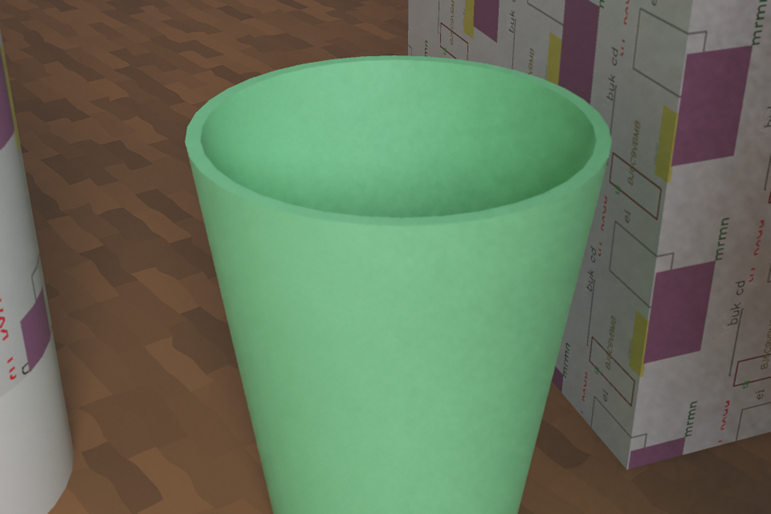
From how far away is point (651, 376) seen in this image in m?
0.27

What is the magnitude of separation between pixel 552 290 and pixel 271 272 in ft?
0.18

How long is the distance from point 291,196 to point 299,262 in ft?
0.22

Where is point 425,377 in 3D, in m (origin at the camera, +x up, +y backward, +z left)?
(-0.023, -0.211, -0.008)

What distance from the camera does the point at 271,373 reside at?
0.732ft

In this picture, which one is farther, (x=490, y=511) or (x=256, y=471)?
(x=256, y=471)

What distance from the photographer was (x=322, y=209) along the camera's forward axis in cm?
27.0

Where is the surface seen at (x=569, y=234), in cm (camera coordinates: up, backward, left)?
(0.4, -20.9, -3.4)

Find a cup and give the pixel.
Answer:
(397, 307)

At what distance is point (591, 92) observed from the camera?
270 millimetres

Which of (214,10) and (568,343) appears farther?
(214,10)

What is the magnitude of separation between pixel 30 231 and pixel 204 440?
7.8 centimetres

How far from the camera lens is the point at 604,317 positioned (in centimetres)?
28.3

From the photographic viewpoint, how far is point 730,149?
0.25m

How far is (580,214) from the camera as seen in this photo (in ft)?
0.69

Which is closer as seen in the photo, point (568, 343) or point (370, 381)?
point (370, 381)

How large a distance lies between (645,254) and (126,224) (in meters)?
0.21

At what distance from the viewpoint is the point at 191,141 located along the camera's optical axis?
0.721 feet
